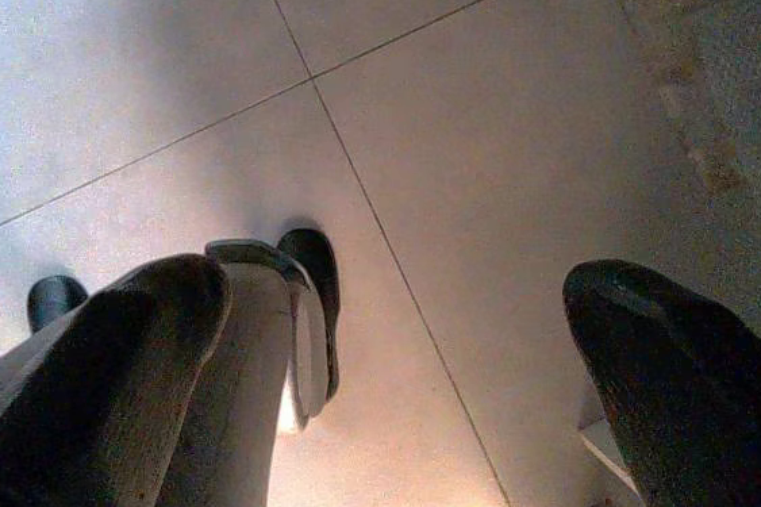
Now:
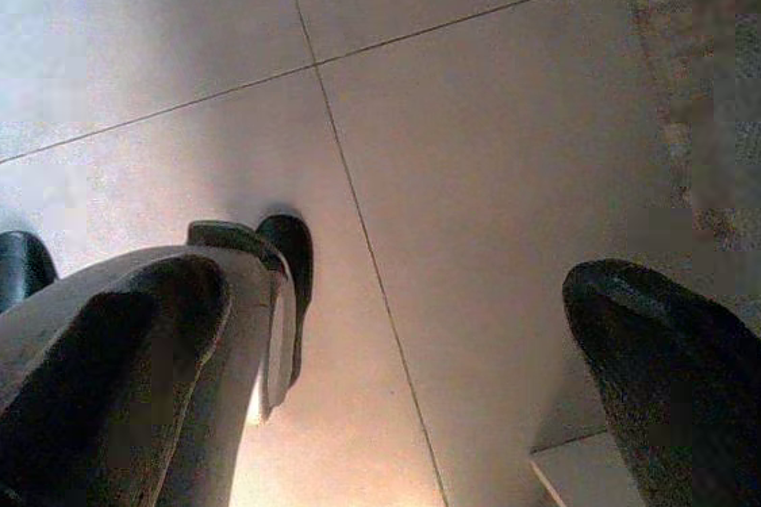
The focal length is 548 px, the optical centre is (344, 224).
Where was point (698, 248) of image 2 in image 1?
[709, 203]
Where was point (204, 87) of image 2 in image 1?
[207, 115]
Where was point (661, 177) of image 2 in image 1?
[663, 140]
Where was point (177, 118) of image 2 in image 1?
[185, 148]
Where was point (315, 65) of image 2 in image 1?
[311, 78]
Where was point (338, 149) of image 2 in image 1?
[345, 157]
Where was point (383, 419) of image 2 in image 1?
[427, 417]
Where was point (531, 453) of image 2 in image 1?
[581, 430]
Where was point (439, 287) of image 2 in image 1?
[464, 277]
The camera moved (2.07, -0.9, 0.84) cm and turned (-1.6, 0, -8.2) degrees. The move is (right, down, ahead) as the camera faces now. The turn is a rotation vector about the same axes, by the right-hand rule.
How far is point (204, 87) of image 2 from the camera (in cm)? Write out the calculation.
Match in image 1: (207, 115)
Lens distortion: small
Corrected for the turn = (207, 115) rotated by (1.6, 0, 8.2) degrees = (224, 80)
Shift in x = 224 - 204 = 20 px
Pixels from centre = 224 - 344 = -120 px
Depth = (focal length * move right - pixels from centre * move ahead) / shift = (548 * 2.07 - (-120) * 0.84) / 20 = (1134.36 - (-100.8)) / 20 = 1235.16 / 20 = 61.8 cm
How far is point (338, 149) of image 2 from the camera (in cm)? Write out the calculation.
Match in image 1: (345, 157)
Lens distortion: small
Corrected for the turn = (345, 157) rotated by (1.6, 0, 8.2) degrees = (356, 142)
Shift in x = 356 - 338 = 18 px
Pixels from centre = 356 - 344 = 12 px
Depth = (focal length * move right - pixels from centre * move ahead) / shift = (548 * 2.07 - 12 * 0.84) / 18 = (1134.36 - 10.08) / 18 = 1124.28 / 18 = 62.5 cm
